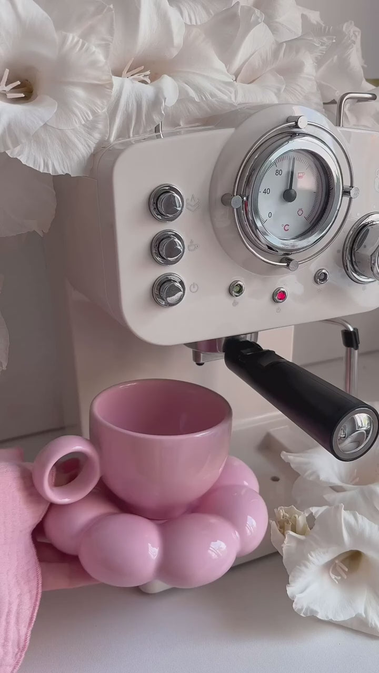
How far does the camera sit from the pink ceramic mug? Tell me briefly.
Somewhere near 22.2 inches.

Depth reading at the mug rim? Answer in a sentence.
It's 22.2 inches away.

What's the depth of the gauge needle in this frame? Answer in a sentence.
It's about 22.9 inches away.

